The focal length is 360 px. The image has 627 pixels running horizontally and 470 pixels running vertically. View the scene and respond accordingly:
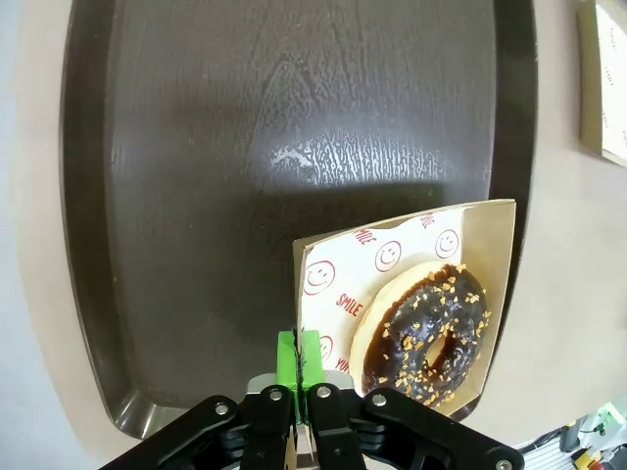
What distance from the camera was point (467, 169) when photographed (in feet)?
0.710

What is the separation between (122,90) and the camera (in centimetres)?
17.7

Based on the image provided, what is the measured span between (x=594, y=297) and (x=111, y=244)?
1.416ft

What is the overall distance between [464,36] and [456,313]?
0.587ft

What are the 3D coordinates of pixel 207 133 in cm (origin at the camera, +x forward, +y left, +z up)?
(19.2, 5.7, 6.2)

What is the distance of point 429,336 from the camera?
18.4cm

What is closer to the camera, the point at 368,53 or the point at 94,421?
the point at 368,53

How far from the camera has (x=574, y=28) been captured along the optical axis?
20.3 cm

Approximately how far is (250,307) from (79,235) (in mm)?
118

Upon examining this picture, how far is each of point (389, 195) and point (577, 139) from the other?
18.7 centimetres

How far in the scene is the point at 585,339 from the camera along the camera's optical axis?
0.295 m

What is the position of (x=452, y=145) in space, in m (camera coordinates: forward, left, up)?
(0.211, -0.094, 0.063)

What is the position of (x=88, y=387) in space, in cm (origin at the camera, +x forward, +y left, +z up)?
(22.8, 17.3, -11.5)

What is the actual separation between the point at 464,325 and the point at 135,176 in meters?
0.212

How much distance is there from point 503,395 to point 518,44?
0.308 metres

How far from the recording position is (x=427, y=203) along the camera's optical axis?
8.68 inches

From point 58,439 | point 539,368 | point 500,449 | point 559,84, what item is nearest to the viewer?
point 500,449

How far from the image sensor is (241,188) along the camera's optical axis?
0.666ft

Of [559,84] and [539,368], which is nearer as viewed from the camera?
[559,84]

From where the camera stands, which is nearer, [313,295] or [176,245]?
[313,295]

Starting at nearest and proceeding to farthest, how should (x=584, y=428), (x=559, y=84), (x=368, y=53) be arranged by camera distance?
(x=368, y=53)
(x=559, y=84)
(x=584, y=428)

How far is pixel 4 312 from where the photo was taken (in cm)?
20.3

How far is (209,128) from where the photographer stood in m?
0.191
